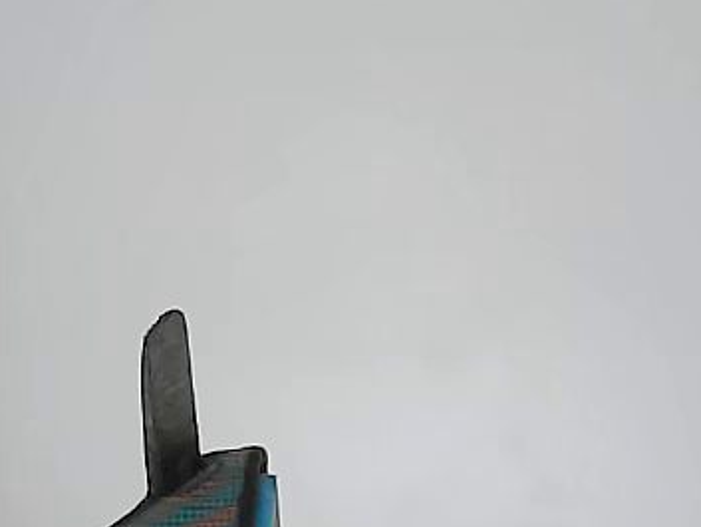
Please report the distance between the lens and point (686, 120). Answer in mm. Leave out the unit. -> 310
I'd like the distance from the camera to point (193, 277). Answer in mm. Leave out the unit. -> 307
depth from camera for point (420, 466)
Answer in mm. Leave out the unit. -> 284
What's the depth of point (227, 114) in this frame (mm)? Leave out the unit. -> 324
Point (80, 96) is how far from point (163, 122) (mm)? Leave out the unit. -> 24
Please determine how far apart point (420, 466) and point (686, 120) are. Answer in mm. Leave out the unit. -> 102
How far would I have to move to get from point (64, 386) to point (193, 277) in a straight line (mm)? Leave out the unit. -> 39
